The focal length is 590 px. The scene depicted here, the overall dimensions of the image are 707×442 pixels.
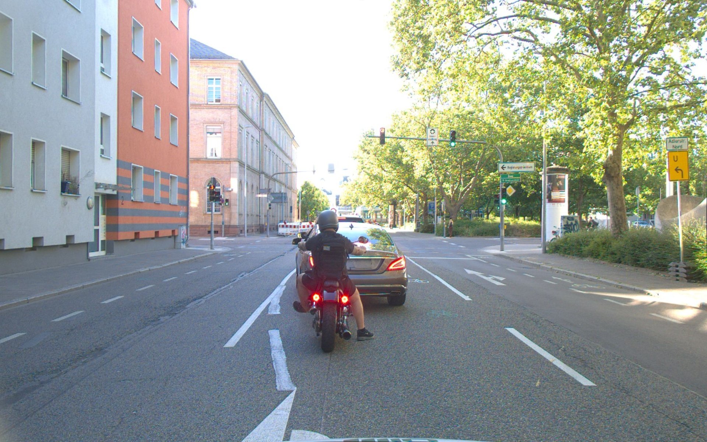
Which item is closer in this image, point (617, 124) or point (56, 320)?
point (56, 320)

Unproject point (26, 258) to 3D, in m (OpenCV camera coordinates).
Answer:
(-8.90, 1.04, 15.91)

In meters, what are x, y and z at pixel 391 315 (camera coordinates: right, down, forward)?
(0.52, 1.49, 9.51)

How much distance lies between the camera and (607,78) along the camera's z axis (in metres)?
18.2

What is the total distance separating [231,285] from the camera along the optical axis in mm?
14280

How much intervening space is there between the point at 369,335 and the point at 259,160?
53683 millimetres

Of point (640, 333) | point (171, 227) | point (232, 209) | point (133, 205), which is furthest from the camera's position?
point (232, 209)

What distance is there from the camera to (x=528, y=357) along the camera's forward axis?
6.84 m

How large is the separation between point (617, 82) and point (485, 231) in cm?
3570

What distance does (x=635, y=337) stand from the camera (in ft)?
26.4

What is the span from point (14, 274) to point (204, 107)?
113 feet

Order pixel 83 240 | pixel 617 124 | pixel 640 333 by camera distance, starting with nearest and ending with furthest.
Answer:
pixel 640 333, pixel 83 240, pixel 617 124

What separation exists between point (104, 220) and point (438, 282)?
43.5 ft

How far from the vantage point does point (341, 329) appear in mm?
7405

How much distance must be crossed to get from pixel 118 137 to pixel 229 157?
86.8ft

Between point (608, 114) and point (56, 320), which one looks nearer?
point (56, 320)

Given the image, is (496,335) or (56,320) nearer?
(496,335)

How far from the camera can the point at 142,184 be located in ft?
80.3

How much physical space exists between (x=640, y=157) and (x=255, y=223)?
38213 millimetres

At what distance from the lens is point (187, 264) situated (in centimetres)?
2143

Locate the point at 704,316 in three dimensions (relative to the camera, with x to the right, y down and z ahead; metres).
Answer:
(5.87, 1.61, 10.11)

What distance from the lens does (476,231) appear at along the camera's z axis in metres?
53.1

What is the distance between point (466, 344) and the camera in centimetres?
739
